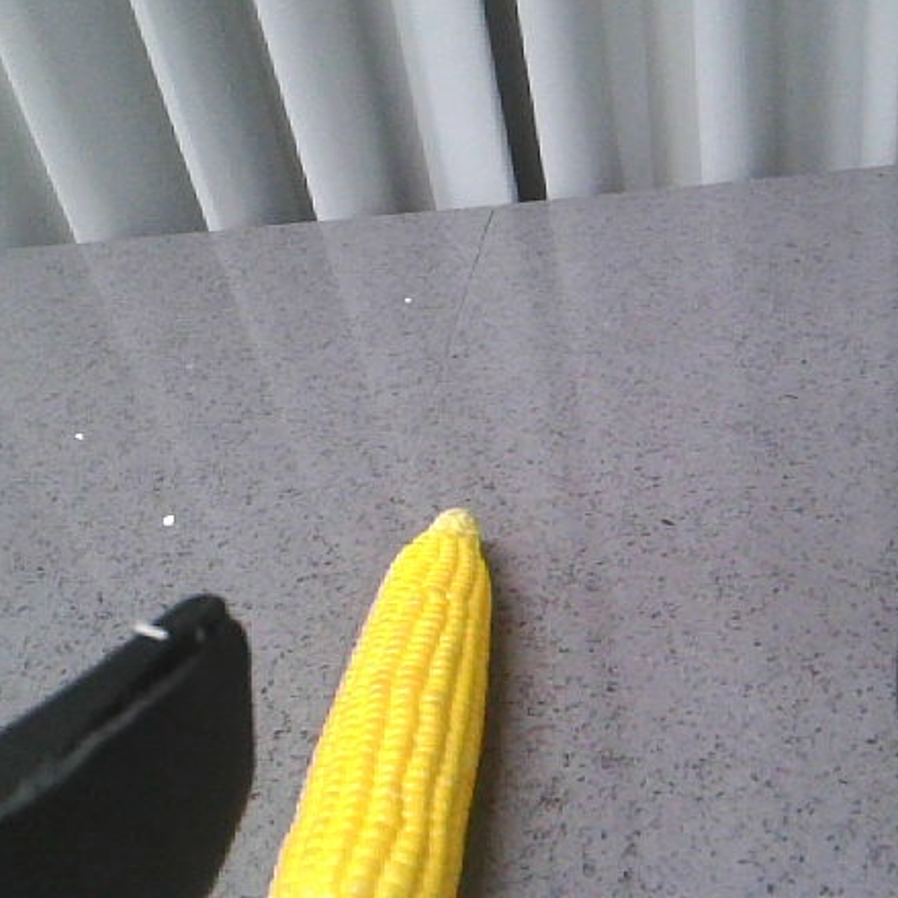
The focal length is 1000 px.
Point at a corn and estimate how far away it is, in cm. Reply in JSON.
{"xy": [379, 825], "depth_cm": 27.0}
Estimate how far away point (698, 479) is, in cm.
44.6
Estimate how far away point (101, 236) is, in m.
0.781
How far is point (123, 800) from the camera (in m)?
0.087
